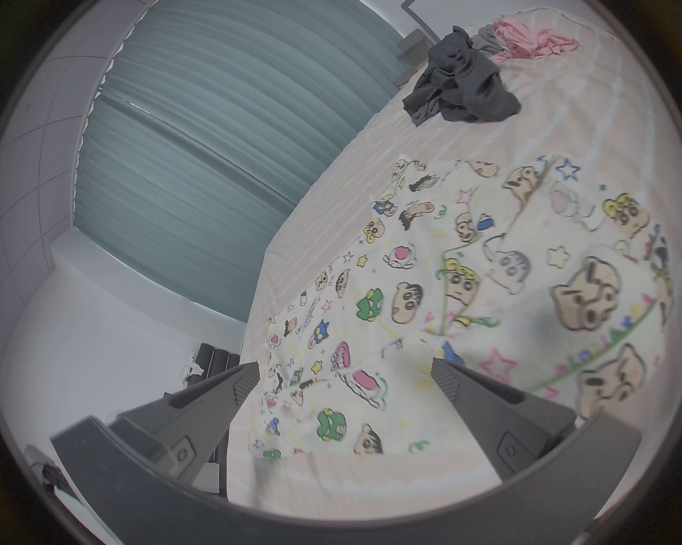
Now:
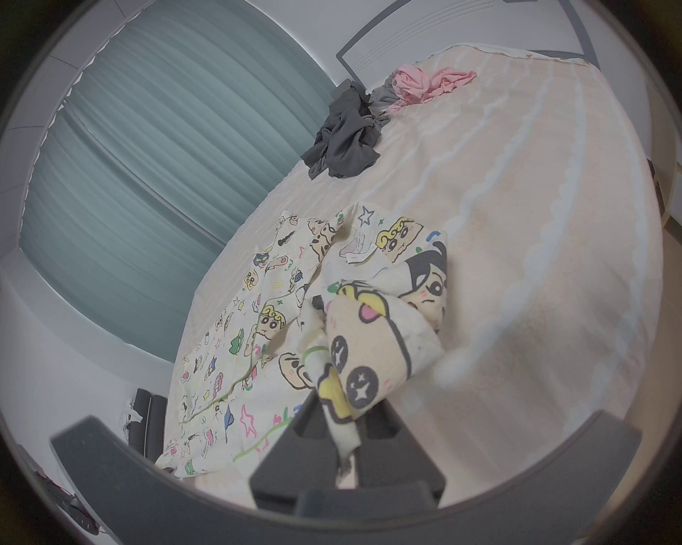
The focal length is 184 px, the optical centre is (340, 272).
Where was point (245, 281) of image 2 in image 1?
[364, 232]
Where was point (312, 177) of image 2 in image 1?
[418, 123]
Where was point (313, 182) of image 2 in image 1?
[423, 128]
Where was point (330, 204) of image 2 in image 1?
[477, 148]
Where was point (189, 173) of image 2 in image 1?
[254, 132]
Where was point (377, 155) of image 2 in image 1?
[519, 104]
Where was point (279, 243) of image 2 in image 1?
[411, 188]
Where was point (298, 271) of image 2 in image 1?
[485, 218]
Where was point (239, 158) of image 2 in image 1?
[306, 114]
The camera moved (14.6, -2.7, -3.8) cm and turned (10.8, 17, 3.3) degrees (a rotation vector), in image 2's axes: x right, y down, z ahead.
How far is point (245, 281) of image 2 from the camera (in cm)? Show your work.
In image 1: (364, 232)
Lens distortion: too large to triangulate
Estimated depth ≈ 36.2 cm
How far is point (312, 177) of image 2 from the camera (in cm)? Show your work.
In image 1: (418, 123)
Lens distortion: too large to triangulate
Estimated depth ≈ 54.9 cm
